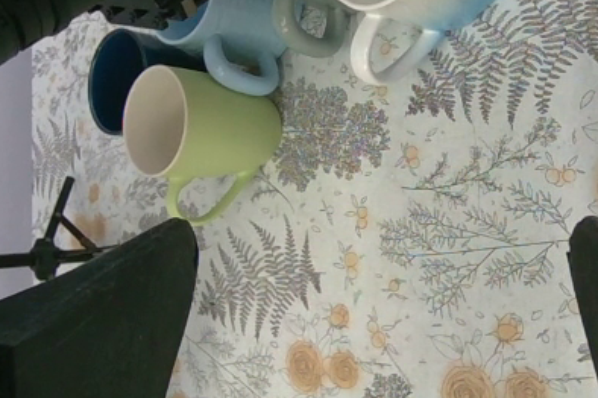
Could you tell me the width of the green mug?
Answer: 10.8 cm.
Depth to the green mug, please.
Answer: 46.3 cm.
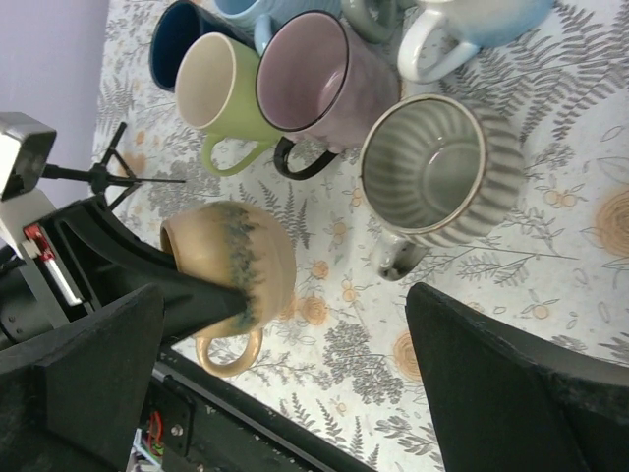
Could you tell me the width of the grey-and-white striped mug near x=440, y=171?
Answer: 9.8 cm.
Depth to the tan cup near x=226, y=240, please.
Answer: 27.9 cm.
